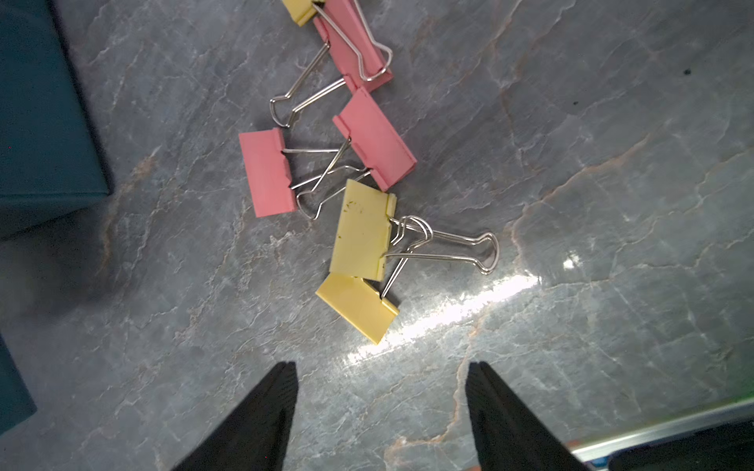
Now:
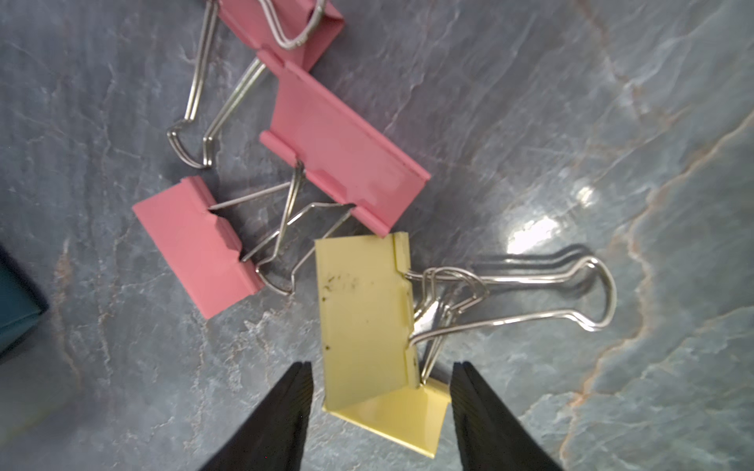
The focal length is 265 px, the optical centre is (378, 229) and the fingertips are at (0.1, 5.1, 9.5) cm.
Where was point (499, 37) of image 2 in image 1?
[465, 108]
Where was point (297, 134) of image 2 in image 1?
[352, 122]
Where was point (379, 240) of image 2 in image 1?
[381, 193]
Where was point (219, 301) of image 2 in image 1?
[268, 209]
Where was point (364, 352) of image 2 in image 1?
[357, 249]
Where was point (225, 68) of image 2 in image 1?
[319, 77]
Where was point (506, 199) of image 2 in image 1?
[454, 192]
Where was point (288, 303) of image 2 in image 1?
[306, 228]
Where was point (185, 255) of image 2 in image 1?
[258, 172]
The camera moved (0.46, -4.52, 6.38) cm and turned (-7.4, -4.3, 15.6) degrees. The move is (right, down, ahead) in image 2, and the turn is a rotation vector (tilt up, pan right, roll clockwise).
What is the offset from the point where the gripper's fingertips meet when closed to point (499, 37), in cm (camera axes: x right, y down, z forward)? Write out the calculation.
Same point in image 1: (465, 108)
Lens distortion: small, but non-square pixels can throw off triangulation
Depth: about 7.7 cm
Right of the camera: about 3.5 cm
Down from the camera: about -5.2 cm
From the fingertips = (right, down, depth) - fingertips = (3.5, -5.2, 7.7) - (0.1, 5.1, 9.5) = (3.4, -10.3, -1.8) cm
Between the fingers? no
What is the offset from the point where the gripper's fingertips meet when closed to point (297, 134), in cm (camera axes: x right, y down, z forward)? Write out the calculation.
Same point in image 1: (352, 122)
Lens distortion: small, but non-square pixels can throw off triangulation
Depth: about 8.3 cm
Right of the camera: about -2.5 cm
Down from the camera: about -2.8 cm
From the fingertips = (right, down, depth) - fingertips = (-2.5, -2.8, 8.3) - (0.1, 5.1, 9.5) = (-2.6, -7.9, -1.2) cm
Between the fingers? no
